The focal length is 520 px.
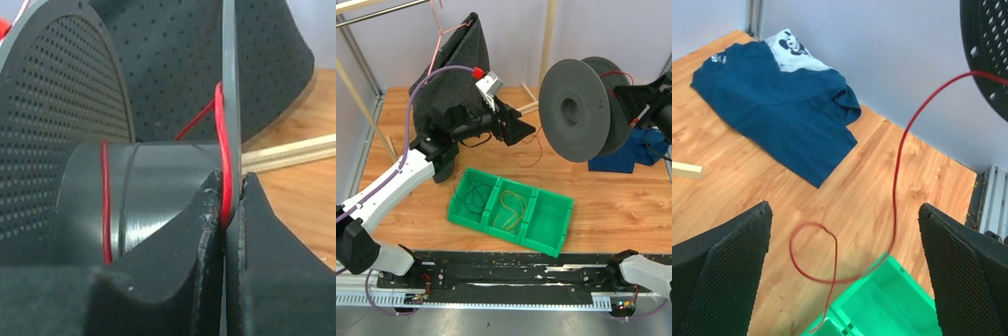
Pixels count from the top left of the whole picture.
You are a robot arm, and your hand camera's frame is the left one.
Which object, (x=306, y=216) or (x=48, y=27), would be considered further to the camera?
(x=306, y=216)

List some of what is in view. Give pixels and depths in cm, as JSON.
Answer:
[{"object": "hub", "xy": [104, 193], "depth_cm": 17.7}]

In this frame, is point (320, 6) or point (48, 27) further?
point (320, 6)

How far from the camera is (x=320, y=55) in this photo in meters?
0.88

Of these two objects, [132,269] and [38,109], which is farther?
[38,109]

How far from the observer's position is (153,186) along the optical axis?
178 mm

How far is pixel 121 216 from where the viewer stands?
0.577ft

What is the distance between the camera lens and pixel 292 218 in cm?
75.4

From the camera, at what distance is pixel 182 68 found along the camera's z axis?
65.3 cm

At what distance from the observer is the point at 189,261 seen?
86mm

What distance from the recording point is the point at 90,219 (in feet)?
0.58

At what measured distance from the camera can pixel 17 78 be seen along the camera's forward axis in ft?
0.51

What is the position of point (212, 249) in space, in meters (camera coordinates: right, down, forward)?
(0.009, 0.015, 0.097)

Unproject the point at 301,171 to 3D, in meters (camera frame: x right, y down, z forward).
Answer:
(0.212, 0.006, 0.792)

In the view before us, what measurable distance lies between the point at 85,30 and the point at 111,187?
0.06 meters

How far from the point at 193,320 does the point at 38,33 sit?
0.12m

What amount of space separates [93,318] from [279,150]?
2.515 ft

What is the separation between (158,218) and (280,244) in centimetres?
8.6
